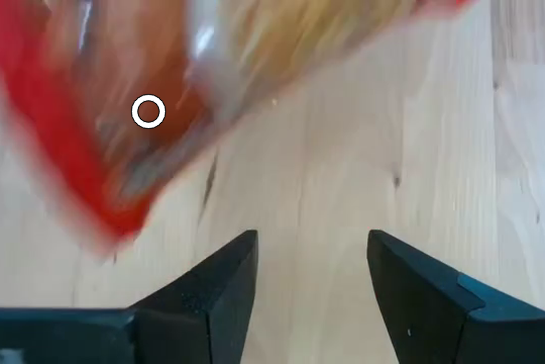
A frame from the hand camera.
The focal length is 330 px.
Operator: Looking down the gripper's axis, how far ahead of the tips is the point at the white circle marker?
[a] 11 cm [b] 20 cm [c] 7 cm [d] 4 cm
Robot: [c]
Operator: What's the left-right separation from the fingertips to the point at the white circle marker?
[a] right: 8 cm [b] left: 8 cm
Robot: [b]
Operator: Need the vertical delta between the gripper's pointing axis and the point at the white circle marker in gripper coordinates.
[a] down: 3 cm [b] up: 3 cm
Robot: [b]
